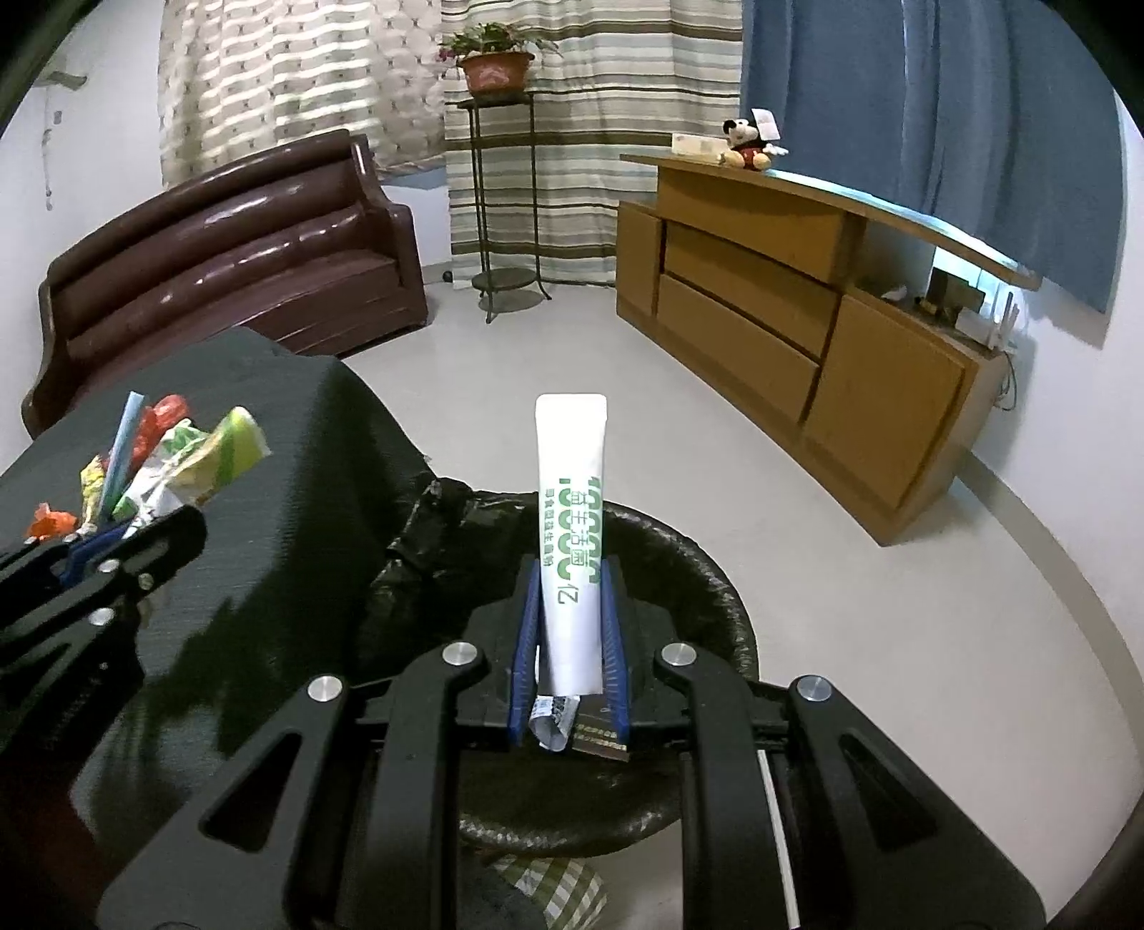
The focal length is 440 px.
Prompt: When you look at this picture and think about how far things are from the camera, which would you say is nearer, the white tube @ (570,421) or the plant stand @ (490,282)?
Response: The white tube

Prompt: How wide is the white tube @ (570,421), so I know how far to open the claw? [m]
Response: 0.016 m

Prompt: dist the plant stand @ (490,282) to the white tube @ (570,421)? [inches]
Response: 68.7 in

